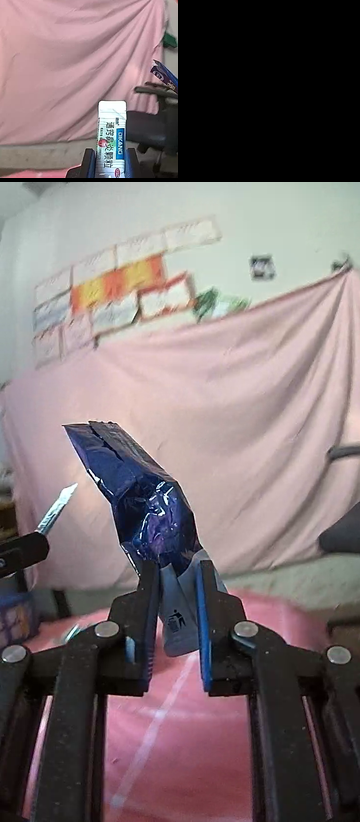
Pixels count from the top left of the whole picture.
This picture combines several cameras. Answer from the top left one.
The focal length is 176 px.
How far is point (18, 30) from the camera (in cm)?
95.5
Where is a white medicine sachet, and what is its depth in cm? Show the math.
Location: (111, 142)
Opposite edges: (96, 147), (125, 148)
Size in the image = √((125 − 96)² + (148 − 147)²) = 29 px
Real size ≈ 2.0 cm
Depth = focal length × real size ÷ size in the image = 176 × 2.0 ÷ 29 = 12.1 cm
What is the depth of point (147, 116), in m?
1.046
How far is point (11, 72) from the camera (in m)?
0.995
